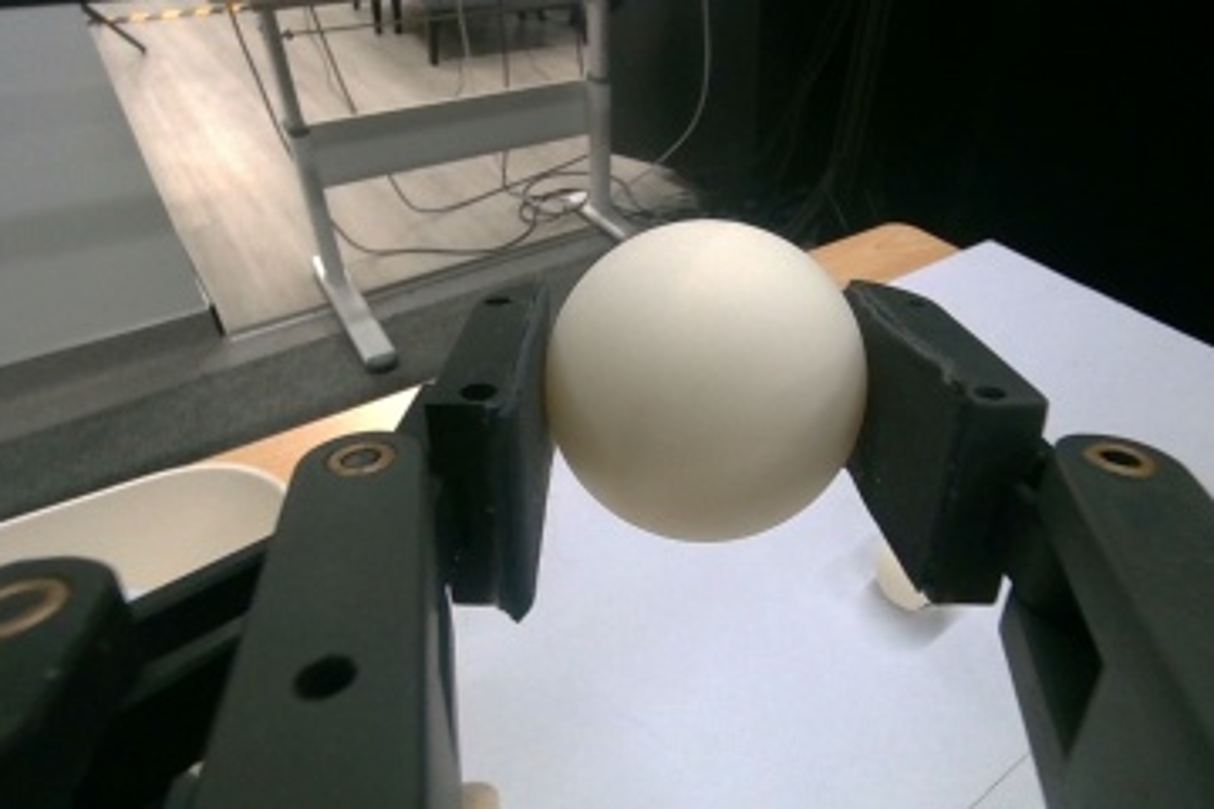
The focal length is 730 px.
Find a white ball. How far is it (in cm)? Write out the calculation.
Position in the image: (706, 345)
Opposite edges: (706, 220), (706, 537)
Apparent span = 537 - 220 = 317 px
Physical span ~ 4.5 cm
Distance = focal length * physical span / apparent span = 730 * 4.5 / 317 = 10.4 cm
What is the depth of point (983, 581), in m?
0.089
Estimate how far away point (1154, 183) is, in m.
1.177
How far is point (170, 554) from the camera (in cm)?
22.4
